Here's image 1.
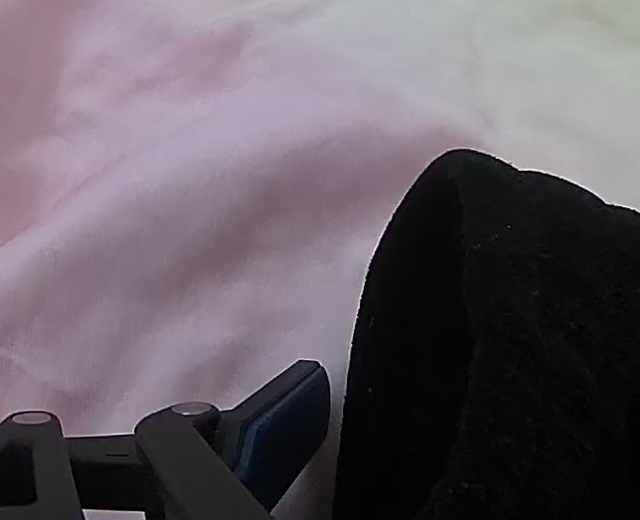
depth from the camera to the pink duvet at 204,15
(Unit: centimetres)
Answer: 20.8 centimeters
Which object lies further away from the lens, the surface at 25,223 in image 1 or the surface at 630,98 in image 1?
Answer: The surface at 630,98 in image 1
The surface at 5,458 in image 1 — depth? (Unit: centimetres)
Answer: 9.0 centimeters
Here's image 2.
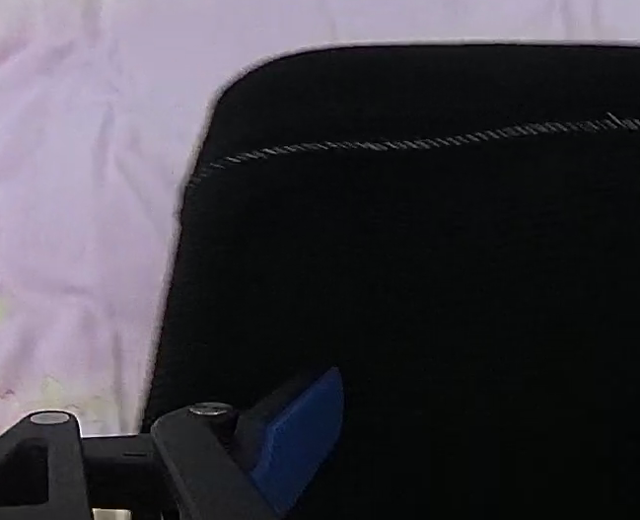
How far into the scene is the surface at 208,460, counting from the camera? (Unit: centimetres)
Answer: 9.0 centimeters
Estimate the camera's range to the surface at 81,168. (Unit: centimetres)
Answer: 34.6 centimeters
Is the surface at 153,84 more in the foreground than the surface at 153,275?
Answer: No
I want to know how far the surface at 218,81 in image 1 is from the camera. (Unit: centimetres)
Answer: 19.6 centimeters
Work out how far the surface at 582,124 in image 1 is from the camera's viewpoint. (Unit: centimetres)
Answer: 22.8 centimeters
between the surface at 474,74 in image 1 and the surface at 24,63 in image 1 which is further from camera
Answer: The surface at 474,74 in image 1
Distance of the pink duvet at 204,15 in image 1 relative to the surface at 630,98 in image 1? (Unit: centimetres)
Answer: 15.1 centimeters
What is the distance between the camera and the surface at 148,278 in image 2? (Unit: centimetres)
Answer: 30.6 centimeters
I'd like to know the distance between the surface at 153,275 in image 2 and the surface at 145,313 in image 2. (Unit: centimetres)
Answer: 1.8 centimeters
